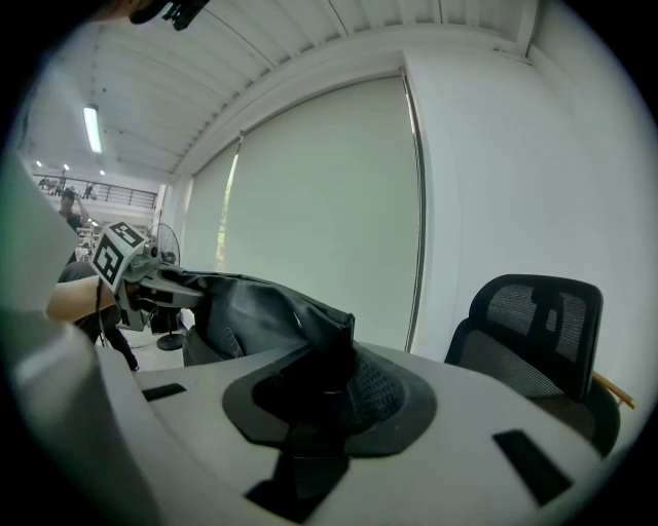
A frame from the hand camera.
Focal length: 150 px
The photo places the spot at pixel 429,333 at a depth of 513 mm.
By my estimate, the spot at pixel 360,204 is 867 mm from the camera.
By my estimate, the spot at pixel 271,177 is 1207 mm from the camera.
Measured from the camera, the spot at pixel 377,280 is 810 mm away.
